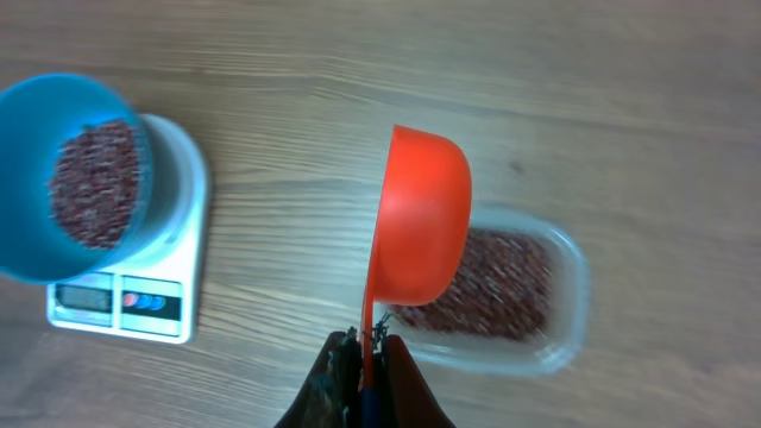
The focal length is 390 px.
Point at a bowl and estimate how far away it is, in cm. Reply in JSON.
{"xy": [56, 102], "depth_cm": 33.1}
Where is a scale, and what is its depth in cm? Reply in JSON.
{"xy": [133, 301], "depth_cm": 37.5}
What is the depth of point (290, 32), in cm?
39.5
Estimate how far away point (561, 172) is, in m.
0.36
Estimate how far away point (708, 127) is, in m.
0.34
